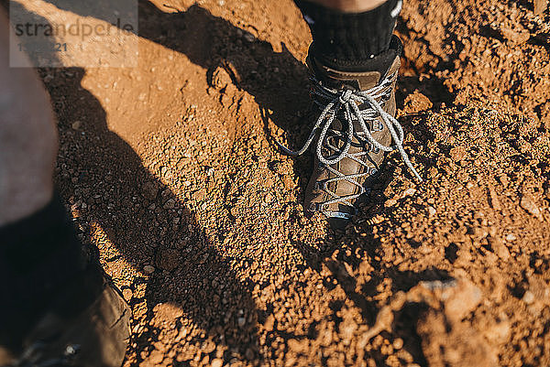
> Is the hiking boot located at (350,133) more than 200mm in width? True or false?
false
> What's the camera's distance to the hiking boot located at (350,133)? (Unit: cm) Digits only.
60.2
